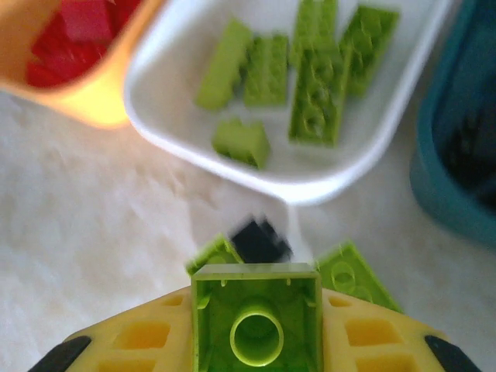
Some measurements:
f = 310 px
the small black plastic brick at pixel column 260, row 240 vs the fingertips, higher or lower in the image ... higher
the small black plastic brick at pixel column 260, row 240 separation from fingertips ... 8.2 cm
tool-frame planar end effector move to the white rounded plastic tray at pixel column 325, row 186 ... 3.6 cm to the right; 1.2 cm up
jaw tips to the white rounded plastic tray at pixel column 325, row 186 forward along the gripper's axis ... 6.0 cm
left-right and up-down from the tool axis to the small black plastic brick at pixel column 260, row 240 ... 0.6 cm to the right; 3.0 cm down
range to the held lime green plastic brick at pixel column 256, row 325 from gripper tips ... 1.7 cm
